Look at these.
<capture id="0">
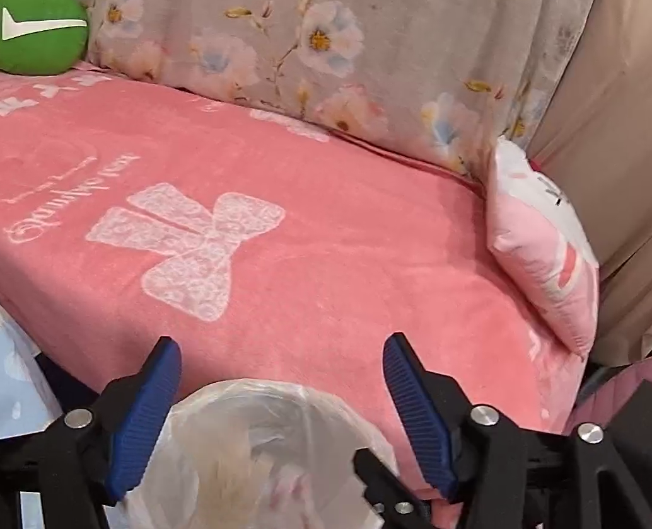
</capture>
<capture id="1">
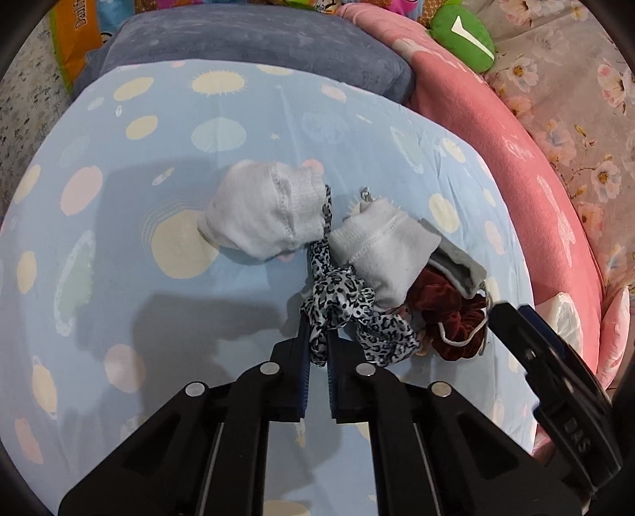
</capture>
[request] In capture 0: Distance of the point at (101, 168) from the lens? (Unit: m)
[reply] 0.555
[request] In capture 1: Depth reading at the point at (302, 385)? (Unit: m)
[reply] 0.075
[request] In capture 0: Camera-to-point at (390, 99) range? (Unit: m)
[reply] 0.833
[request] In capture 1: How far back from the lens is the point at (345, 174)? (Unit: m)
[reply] 0.199
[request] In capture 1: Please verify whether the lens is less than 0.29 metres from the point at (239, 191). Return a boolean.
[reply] true
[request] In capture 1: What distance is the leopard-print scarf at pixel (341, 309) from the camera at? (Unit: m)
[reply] 0.115
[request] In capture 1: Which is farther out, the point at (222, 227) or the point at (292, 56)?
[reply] point at (292, 56)
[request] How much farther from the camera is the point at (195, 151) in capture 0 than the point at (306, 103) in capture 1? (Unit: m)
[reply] 0.455
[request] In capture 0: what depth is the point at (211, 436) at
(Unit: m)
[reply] 0.415
